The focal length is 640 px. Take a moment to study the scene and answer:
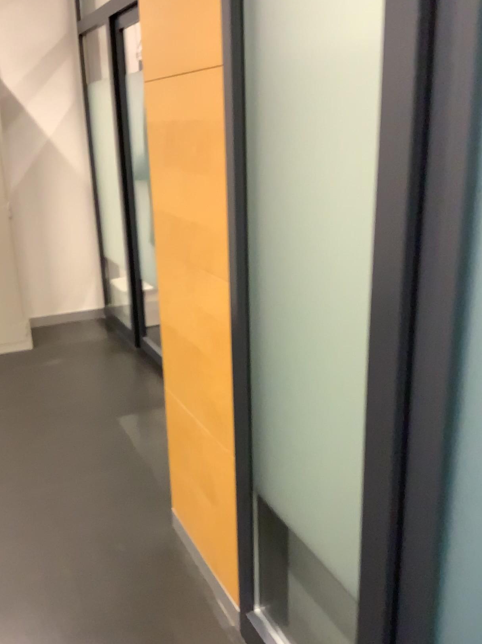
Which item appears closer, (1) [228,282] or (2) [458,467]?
(2) [458,467]

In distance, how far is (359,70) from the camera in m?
1.04

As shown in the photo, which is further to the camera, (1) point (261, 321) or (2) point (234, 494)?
(2) point (234, 494)

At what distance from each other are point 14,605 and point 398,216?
1772 mm

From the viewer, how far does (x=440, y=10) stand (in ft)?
2.88

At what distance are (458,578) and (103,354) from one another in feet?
11.4

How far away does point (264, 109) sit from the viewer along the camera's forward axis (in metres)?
1.40

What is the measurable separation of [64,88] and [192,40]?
11.0ft

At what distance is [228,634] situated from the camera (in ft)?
6.22

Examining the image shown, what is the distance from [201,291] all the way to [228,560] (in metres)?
0.84

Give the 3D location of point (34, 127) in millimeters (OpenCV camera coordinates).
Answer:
(-1470, -1386, 4549)

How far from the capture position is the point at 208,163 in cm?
163

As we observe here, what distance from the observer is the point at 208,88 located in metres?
1.56

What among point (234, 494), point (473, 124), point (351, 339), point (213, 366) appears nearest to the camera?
point (473, 124)

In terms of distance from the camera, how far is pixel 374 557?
46.8 inches

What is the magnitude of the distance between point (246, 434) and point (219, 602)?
0.71m

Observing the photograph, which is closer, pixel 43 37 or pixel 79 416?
pixel 79 416

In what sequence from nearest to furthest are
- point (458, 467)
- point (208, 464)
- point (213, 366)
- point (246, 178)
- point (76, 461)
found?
point (458, 467), point (246, 178), point (213, 366), point (208, 464), point (76, 461)

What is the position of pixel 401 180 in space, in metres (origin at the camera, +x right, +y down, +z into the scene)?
(0.24, -0.21, 0.97)

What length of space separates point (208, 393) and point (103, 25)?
3679 mm

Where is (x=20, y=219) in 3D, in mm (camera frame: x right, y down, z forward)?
(-1621, -747, 4666)

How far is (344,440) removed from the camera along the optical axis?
1.24 m

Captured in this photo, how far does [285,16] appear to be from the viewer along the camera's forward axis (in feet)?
4.09
